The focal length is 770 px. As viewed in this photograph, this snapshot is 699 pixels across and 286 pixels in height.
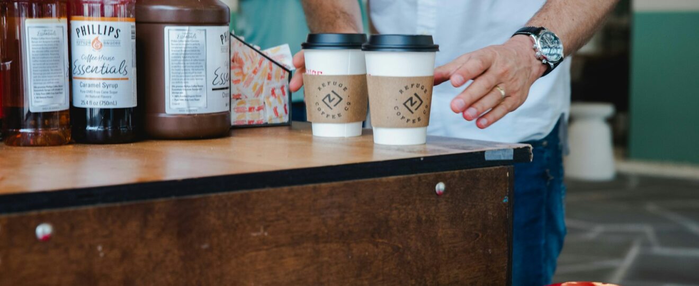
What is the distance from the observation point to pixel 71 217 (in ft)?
2.29

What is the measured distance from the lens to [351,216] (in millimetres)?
866

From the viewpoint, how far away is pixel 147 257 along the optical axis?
742mm

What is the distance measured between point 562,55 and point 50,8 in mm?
741

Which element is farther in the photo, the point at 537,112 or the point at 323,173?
the point at 537,112

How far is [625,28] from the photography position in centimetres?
776

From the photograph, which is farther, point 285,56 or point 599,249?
point 599,249

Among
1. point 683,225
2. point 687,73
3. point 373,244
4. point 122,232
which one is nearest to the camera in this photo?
point 122,232

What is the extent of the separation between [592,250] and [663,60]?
8.57ft

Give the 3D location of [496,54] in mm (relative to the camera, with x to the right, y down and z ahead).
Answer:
(206, -123, 1077)

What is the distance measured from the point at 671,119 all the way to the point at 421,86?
518cm

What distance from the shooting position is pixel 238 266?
796 millimetres

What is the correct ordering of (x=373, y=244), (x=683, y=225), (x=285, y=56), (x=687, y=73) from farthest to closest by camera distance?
(x=687, y=73) → (x=683, y=225) → (x=285, y=56) → (x=373, y=244)

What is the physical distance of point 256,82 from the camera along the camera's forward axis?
1.33 meters

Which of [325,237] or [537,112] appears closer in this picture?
[325,237]

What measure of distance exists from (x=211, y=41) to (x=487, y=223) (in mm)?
447

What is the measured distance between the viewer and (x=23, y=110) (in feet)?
3.24

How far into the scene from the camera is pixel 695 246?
11.8ft

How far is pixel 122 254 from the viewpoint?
28.7 inches

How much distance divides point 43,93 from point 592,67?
23.4 ft

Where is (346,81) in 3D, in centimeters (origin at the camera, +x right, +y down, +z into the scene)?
(0, -9, 110)

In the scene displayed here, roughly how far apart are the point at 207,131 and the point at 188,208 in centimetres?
35

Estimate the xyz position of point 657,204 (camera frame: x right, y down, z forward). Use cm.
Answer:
(181, 36, 452)
